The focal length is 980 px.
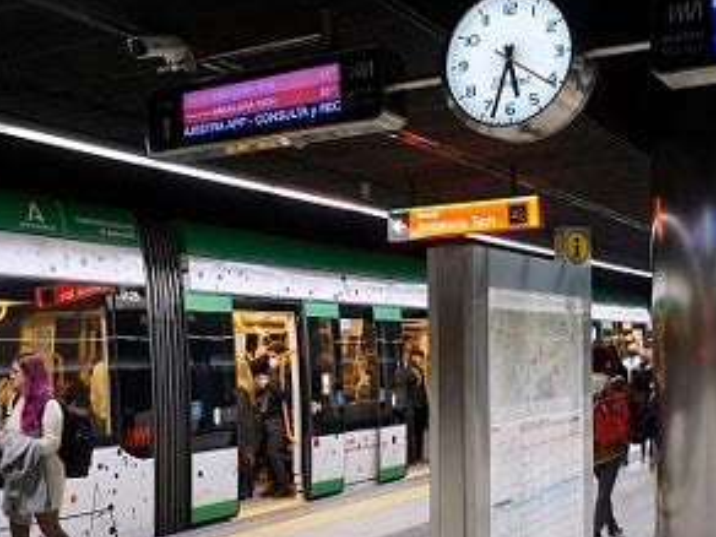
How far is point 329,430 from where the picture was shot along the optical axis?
9.60 m

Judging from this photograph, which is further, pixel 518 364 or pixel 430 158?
pixel 430 158

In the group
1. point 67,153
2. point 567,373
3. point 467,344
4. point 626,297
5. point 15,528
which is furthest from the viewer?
point 626,297

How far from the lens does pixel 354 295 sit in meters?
10.2

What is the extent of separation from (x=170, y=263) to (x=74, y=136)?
127cm

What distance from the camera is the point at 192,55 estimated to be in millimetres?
5166

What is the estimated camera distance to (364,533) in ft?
24.2

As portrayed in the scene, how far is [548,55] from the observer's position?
4.27 metres

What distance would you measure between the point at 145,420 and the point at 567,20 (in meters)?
4.40

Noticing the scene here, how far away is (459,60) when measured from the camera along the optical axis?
4.47 metres

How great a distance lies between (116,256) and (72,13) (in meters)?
2.74

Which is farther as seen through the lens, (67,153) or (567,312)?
(67,153)

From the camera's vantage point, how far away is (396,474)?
10669 millimetres

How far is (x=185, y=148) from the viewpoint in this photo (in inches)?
194

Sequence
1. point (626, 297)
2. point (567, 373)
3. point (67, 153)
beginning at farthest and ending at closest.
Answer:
point (626, 297) → point (67, 153) → point (567, 373)

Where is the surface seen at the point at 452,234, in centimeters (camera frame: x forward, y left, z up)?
(938, -90, 32)

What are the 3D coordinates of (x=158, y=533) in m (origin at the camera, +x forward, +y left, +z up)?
(7.26, 1.52, -2.01)

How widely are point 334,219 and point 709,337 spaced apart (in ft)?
22.5

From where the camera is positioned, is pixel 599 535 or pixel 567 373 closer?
pixel 567 373

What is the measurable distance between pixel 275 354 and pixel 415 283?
6.98 feet

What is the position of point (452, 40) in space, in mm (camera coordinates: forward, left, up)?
(4481, -424, 1024)

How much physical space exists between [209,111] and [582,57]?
5.98 ft

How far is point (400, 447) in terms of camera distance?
10.8 metres
